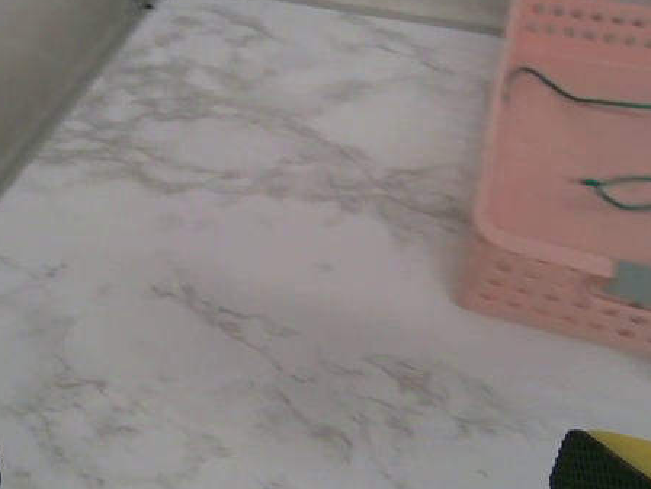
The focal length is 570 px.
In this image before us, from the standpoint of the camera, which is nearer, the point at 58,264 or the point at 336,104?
the point at 58,264

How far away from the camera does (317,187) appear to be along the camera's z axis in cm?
40.6

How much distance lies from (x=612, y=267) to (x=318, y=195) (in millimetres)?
194

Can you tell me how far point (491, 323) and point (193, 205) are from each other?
0.210m

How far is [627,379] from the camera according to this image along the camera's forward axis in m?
0.327

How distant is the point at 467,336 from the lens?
33.9cm

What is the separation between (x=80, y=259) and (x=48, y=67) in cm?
23.7

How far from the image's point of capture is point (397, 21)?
0.529m

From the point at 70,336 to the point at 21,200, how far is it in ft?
0.415

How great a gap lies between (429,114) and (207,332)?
245mm

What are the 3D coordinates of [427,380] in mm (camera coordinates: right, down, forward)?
(57, 77, 322)

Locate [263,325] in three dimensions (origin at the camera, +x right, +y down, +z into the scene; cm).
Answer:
(-3.7, 4.9, 33.9)

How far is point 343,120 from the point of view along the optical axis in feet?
1.469

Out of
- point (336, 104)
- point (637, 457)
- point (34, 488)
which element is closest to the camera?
point (637, 457)

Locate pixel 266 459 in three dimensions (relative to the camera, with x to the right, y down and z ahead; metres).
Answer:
(-0.031, 0.113, 0.291)

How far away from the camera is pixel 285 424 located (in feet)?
0.992

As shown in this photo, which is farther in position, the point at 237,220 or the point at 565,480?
the point at 237,220

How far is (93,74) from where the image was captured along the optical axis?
18.91 inches

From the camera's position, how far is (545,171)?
414 millimetres

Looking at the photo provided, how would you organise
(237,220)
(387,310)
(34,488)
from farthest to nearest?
(237,220) → (387,310) → (34,488)

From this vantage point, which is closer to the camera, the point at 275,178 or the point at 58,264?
the point at 58,264

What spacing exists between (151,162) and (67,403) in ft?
0.624

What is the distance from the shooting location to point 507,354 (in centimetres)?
33.3
